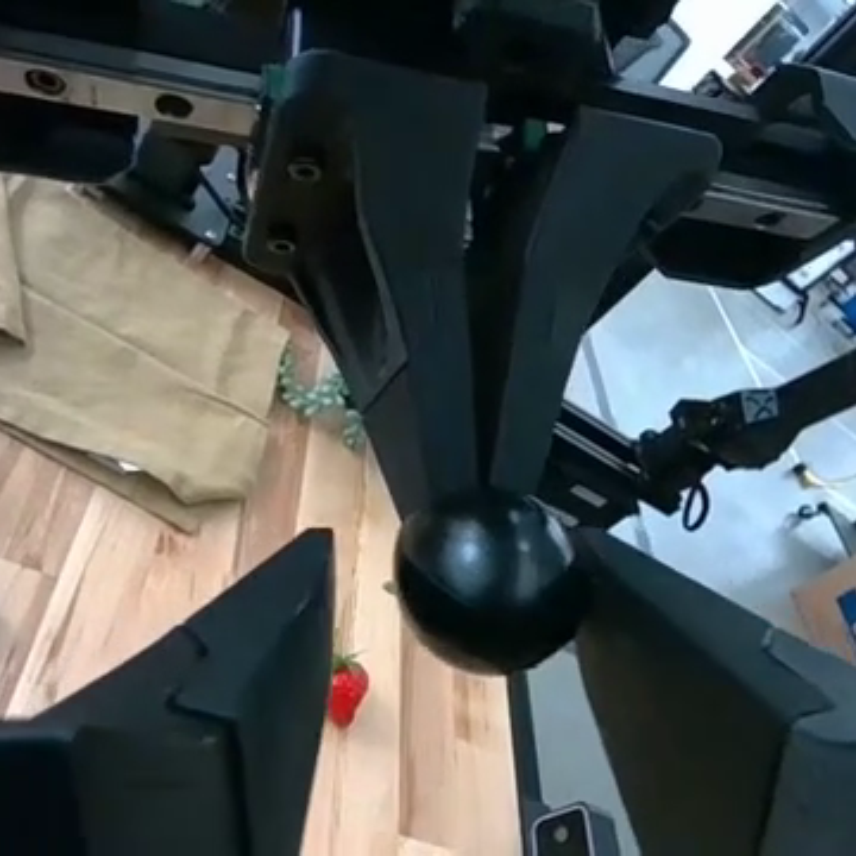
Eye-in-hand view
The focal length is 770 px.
The true width of the small dark ball @ x=488, y=581 is 2 centimeters.
From the soft brown cloth @ x=60, y=324 to the small dark ball @ x=488, y=581 it is 49 centimeters.
The soft brown cloth @ x=60, y=324 sits 51 centimeters from the camera.
